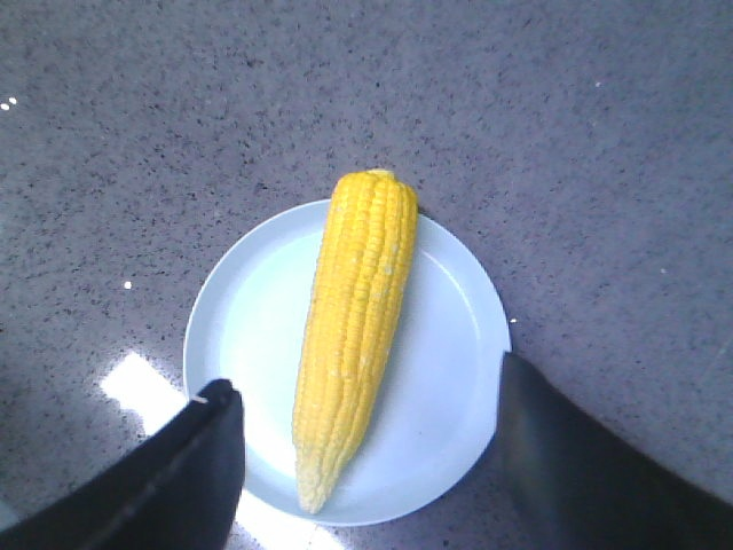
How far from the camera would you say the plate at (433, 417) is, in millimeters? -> approx. 320 mm
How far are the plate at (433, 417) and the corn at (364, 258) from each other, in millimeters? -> approx. 101 mm
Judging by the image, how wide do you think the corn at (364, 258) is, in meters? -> approx. 0.045 m
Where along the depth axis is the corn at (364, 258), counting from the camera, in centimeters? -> approx. 29.3 cm
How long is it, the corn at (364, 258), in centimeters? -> approx. 18.4 cm
